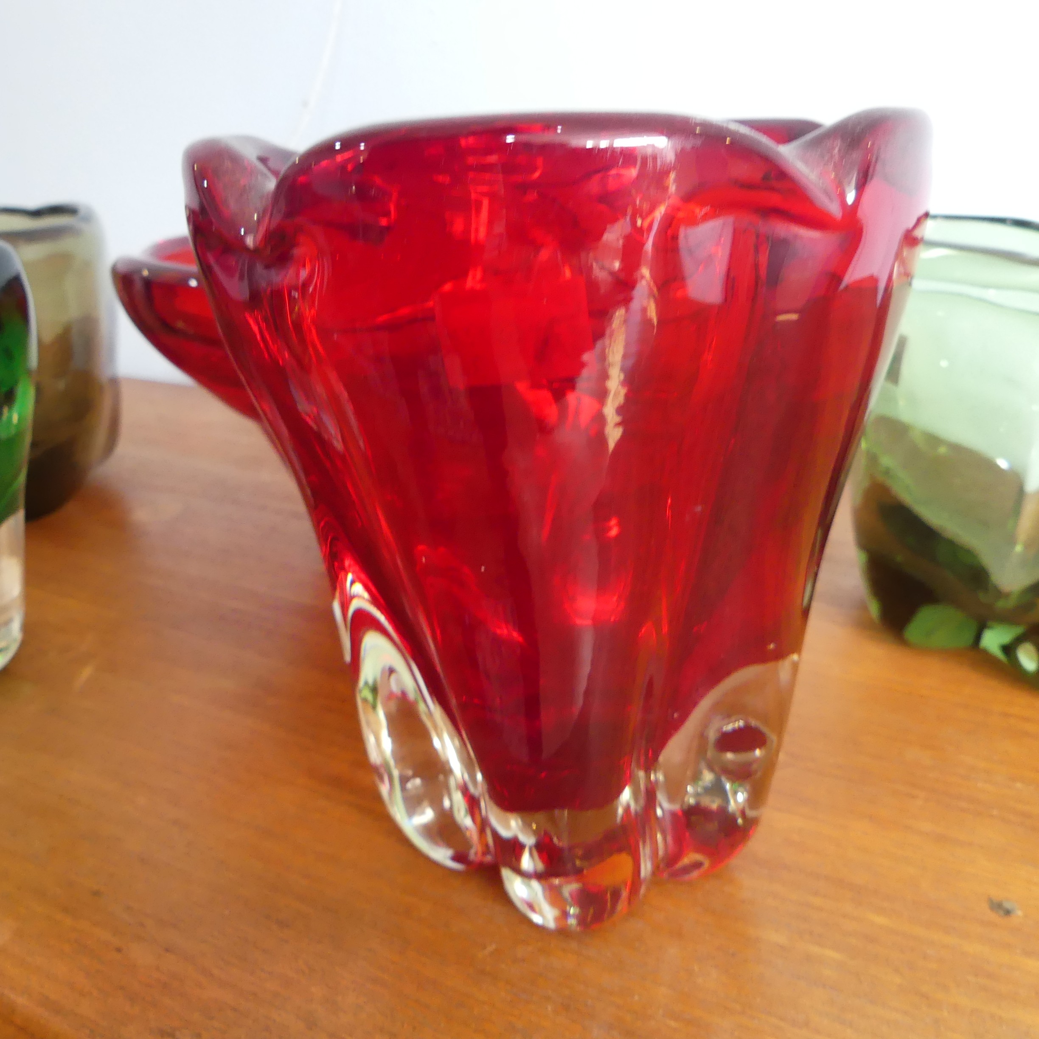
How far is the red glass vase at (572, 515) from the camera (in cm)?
13.3
